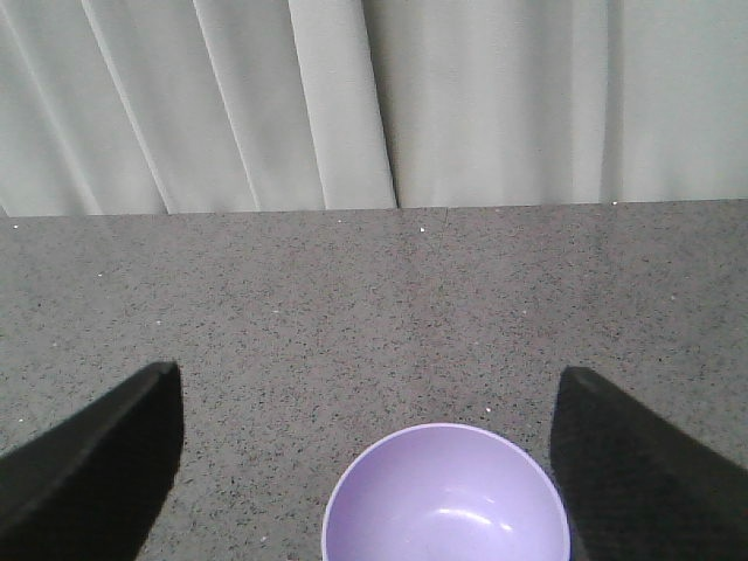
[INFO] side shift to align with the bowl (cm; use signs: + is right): +4.6
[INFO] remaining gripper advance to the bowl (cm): 19.1
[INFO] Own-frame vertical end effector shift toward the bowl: down
